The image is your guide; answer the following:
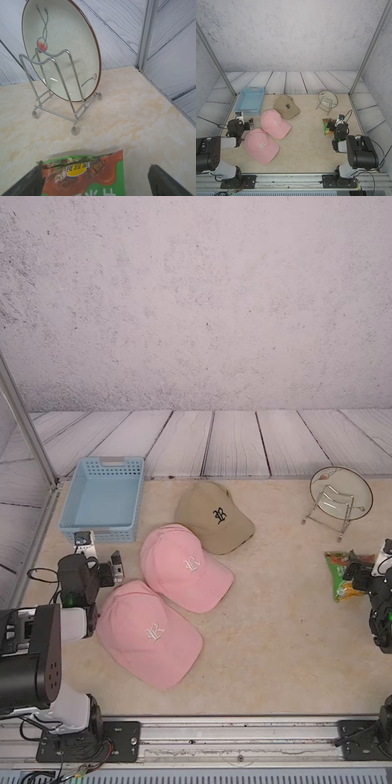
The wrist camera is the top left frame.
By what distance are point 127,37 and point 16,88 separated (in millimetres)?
406

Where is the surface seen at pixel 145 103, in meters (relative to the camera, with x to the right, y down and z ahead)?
(0.119, 0.014, 0.271)

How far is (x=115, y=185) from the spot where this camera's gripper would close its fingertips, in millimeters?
40

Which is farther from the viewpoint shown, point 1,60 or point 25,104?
point 1,60

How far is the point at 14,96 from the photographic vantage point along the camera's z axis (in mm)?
332

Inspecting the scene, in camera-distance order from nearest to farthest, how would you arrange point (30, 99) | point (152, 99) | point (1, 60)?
point (152, 99) < point (30, 99) < point (1, 60)

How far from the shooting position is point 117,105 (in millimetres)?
272

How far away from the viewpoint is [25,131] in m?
0.230

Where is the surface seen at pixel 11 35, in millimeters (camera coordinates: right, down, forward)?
(-266, -181, 347)

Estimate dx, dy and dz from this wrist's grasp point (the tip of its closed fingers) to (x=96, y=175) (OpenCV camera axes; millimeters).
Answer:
(-1, 26, 27)

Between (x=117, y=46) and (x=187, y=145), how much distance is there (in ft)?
1.106

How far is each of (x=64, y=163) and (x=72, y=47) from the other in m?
0.175

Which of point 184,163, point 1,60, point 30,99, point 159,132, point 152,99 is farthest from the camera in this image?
point 1,60

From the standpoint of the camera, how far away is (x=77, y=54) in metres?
0.197

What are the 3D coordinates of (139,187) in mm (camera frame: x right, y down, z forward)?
(57, 113, 142)

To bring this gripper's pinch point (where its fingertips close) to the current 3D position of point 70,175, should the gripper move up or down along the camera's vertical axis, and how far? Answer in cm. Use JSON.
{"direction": "down", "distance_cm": 3.0}

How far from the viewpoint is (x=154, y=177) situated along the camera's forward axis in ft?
0.266

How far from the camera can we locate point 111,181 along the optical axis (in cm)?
11.4

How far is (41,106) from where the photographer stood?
10.22 inches

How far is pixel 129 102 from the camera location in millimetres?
277

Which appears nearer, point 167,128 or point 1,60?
point 167,128

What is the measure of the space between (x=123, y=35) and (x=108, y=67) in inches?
4.40

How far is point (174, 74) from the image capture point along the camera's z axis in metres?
0.325

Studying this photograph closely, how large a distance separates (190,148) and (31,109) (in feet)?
1.134

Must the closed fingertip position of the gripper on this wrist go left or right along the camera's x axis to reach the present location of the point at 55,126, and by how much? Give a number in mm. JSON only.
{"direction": "left", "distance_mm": 91}

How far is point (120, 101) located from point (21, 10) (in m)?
0.366

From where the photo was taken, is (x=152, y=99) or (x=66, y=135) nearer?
(x=66, y=135)
